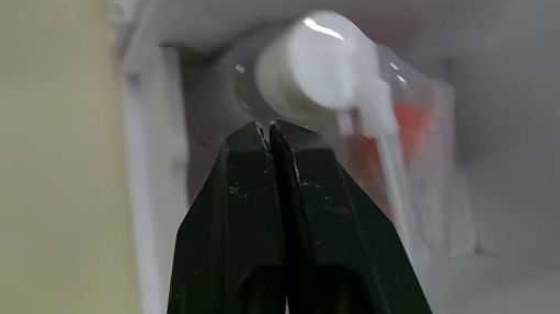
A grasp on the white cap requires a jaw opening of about 3 cm.
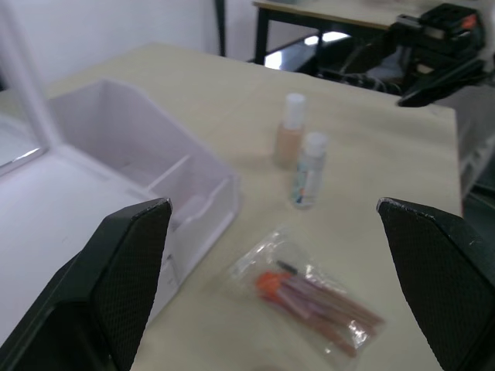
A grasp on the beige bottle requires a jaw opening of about 4 cm.
